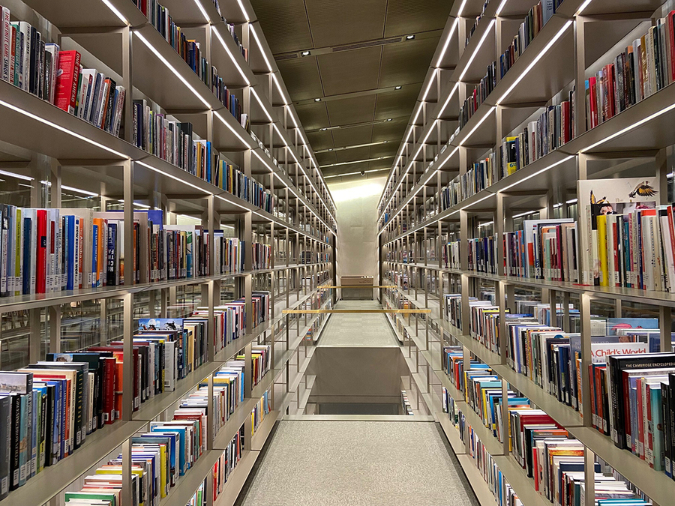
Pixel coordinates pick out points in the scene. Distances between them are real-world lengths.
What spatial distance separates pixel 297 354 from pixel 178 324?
3585 mm

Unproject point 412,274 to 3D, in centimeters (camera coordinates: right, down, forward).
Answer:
(131, 38, 737)

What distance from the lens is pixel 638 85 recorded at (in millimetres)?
1219

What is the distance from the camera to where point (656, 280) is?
3.67 ft

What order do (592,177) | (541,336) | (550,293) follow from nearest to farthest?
1. (541,336)
2. (592,177)
3. (550,293)

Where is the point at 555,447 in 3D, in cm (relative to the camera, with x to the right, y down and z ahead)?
(88, 79, 169)

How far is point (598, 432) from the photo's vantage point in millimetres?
1304

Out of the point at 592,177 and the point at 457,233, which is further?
the point at 457,233

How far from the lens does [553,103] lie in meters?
2.48

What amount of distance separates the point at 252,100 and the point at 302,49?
5.53 ft

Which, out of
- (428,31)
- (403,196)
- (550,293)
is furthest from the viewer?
(403,196)

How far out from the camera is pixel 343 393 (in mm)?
7637

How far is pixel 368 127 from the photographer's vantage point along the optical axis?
8.83m

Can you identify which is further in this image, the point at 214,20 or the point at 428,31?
the point at 428,31

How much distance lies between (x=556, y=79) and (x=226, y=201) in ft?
6.82

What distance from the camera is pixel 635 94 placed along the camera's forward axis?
4.05ft

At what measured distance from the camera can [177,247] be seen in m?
2.05

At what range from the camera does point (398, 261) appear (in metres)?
8.95

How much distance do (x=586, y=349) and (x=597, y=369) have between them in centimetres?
8

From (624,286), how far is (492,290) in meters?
2.53

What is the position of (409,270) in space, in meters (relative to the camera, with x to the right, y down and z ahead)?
(1.28, 0.32, 7.48)

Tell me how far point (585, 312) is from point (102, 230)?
164 centimetres

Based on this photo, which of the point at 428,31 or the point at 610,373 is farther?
the point at 428,31
